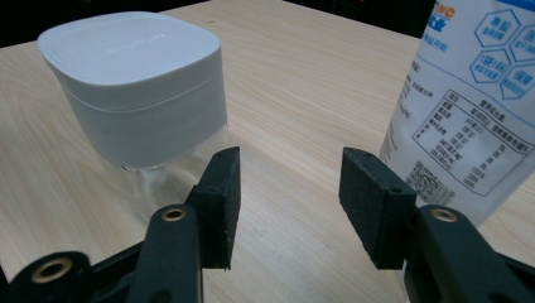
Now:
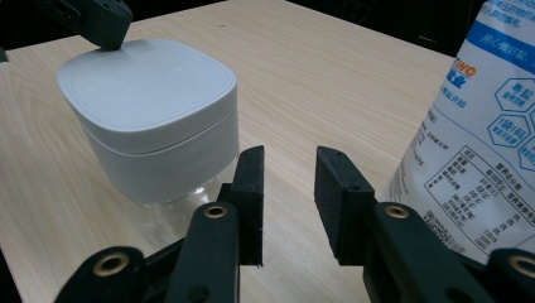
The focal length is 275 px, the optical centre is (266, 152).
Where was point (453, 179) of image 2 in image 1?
[439, 125]
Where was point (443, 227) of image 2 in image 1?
[432, 175]
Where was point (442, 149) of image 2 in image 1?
[427, 97]
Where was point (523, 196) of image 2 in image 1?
[506, 125]
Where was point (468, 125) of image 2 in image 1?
[451, 68]
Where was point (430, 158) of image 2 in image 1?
[417, 108]
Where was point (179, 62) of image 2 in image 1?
[162, 30]
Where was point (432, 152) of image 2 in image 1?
[417, 102]
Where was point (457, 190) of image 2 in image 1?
[444, 134]
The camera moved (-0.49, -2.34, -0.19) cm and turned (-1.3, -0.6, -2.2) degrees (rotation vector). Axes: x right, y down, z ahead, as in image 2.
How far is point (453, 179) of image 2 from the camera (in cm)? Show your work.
Same point in image 1: (439, 125)
Lens distortion: small
Without the rotation = (439, 125) rotated by (1.3, 0.6, 2.2) degrees = (444, 125)
Parallax in y = 125 - 179 = -54 px
Pixels from centre = 125 - 152 = -27 px
Depth = (focal length · move down - pixels from centre · move ahead) / parallax = (275 · (-2.34) - (-27) · (-0.19)) / (-54) = (-643.5 - 5.13) / (-54) = -648.63 / (-54) = 12.0 cm
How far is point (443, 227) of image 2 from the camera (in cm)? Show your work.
Same point in image 1: (432, 175)
Lens distortion: small
Without the rotation = (432, 175) rotated by (1.3, 0.6, 2.2) degrees = (435, 175)
Parallax in y = 175 - 227 = -52 px
Pixels from centre = 175 - 152 = 23 px
Depth = (focal length · move down - pixels from centre · move ahead) / parallax = (275 · (-2.34) - 23 · (-0.19)) / (-52) = (-643.5 - (-4.37)) / (-52) = -639.13 / (-52) = 12.3 cm
